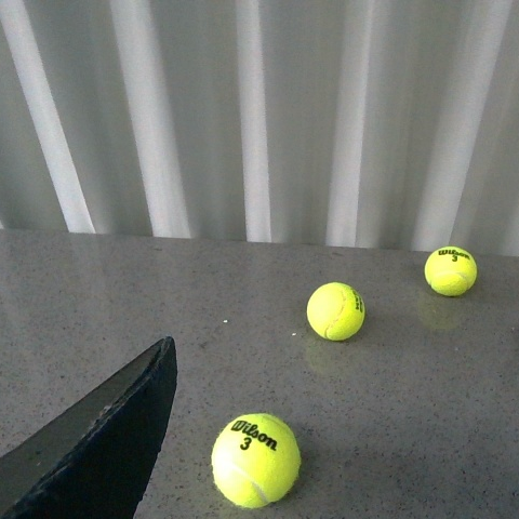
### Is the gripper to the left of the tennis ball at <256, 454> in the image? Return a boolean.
false

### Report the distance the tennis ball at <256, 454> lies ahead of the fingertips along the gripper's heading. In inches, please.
4.9 in in the pointing direction.

